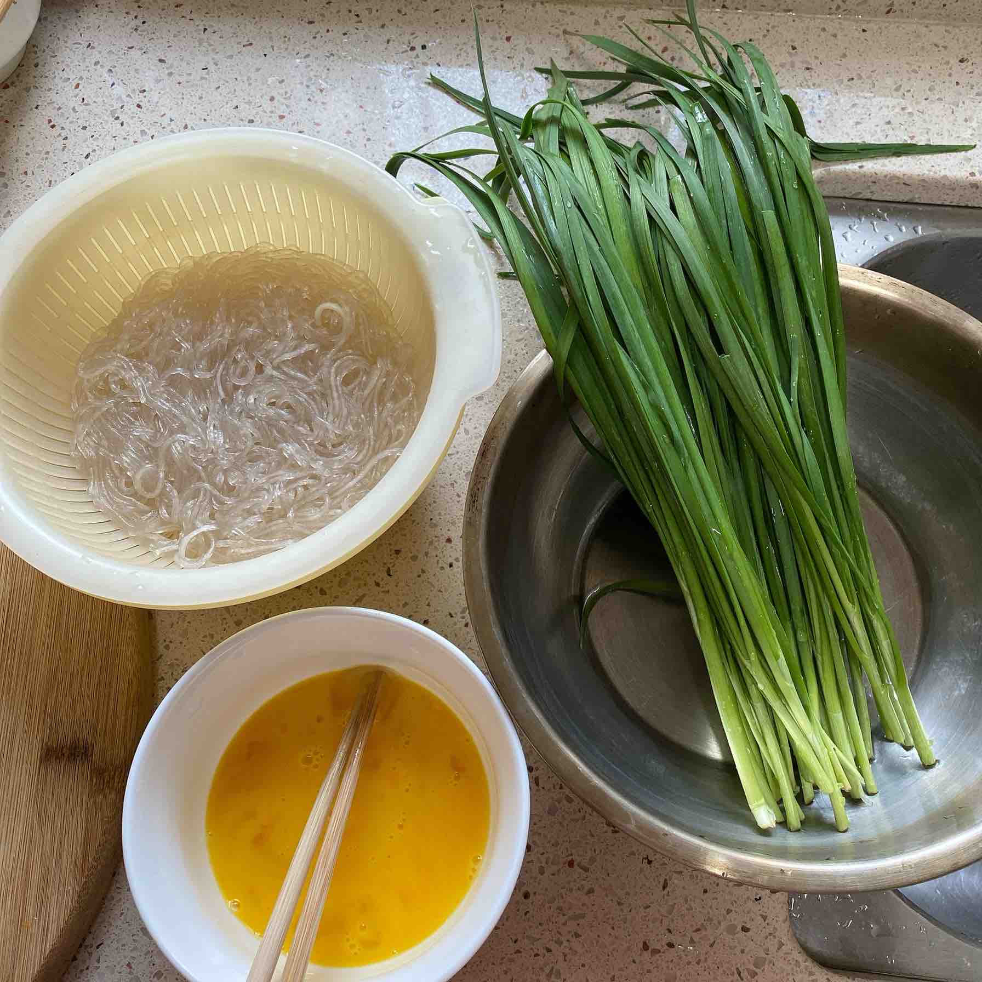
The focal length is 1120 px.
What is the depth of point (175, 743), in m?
0.463
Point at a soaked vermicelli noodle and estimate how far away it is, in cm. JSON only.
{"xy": [243, 403], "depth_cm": 50.6}
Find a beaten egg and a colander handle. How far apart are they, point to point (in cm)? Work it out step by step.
Beaten egg: at (382, 825), depth ≈ 47.6 cm
Colander handle: at (463, 296), depth ≈ 45.0 cm
Gap across the image ≈ 22.3 cm
Depth gap = 47.6 - 45.0 = 2.6 cm
Straight-line distance = √(gap across the image² + depth gap²) = √(22.3² + 2.6²) = 22.5 cm
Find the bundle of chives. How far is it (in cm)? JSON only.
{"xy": [712, 383], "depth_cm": 46.9}
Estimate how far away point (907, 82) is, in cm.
60.5
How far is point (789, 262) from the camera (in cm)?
46.8
